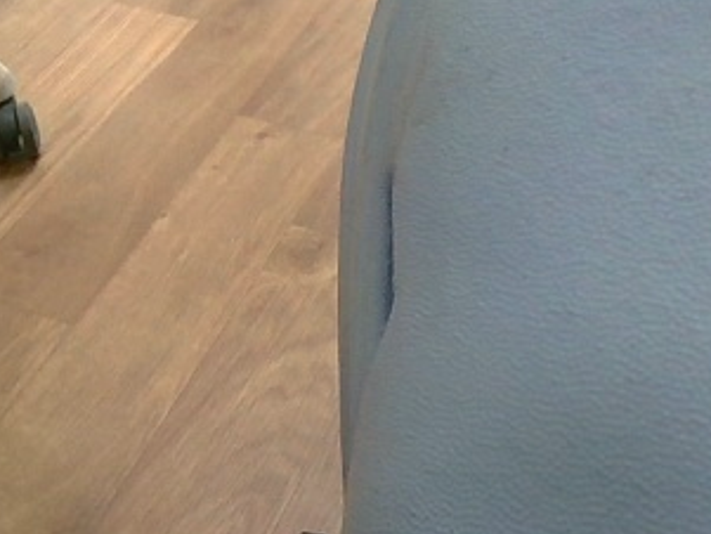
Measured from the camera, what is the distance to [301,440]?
24.90 inches

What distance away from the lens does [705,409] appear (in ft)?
0.22

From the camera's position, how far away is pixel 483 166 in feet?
0.30

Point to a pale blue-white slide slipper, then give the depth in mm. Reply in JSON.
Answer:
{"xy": [690, 258], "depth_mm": 76}

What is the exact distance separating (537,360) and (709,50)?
1.43 inches

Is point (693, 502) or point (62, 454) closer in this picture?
point (693, 502)

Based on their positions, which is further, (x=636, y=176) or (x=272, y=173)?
(x=272, y=173)

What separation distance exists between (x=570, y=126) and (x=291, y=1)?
0.98 metres

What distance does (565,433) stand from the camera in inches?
2.77

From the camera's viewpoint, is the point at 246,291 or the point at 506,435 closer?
the point at 506,435

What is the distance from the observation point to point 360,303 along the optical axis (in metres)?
0.11

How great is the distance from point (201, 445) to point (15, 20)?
1.983ft

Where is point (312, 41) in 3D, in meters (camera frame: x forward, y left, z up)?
(0.976, 0.045, 0.225)

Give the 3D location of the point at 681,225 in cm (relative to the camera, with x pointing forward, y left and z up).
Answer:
(7.8, -2.6, 0.3)

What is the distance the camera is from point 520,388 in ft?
0.24

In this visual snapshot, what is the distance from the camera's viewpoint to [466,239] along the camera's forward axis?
0.09 m

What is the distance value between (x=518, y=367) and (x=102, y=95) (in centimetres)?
89.5

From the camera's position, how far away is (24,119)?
84.0 centimetres
